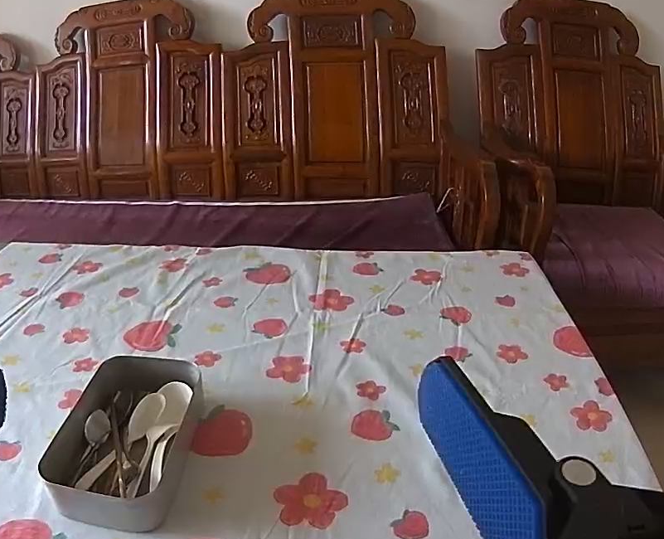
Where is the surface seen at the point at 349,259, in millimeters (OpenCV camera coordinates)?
(32, -17, 924)

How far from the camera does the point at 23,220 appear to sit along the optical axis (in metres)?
1.359

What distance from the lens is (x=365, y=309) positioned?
30.44 inches

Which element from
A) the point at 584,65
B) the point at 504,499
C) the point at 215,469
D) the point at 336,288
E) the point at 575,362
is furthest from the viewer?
the point at 584,65

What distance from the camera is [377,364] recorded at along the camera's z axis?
2.141 feet

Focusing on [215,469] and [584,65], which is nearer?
[215,469]

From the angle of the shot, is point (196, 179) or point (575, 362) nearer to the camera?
point (575, 362)

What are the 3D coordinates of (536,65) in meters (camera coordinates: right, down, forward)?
(0.672, -0.601, 1.423)

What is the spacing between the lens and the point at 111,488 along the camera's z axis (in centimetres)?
43.5

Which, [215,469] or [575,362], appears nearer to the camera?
[215,469]

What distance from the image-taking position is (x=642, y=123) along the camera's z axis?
4.703 ft

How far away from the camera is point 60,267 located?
2.849ft

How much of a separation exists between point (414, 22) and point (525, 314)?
3.403ft

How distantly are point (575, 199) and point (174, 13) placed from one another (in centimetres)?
141.4

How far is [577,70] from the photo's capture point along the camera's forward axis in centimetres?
141.4

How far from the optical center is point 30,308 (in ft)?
2.389

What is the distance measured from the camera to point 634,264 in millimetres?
1067

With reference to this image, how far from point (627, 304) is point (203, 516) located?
969 millimetres

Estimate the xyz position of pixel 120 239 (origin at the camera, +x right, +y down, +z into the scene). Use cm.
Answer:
(-54.6, -7.5, 124.5)

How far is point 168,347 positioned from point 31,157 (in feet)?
4.355

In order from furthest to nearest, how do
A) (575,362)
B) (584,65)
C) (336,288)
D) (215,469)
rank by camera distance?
(584,65) > (336,288) > (575,362) > (215,469)

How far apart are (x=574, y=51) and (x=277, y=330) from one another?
1341 millimetres

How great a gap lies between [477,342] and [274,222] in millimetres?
788
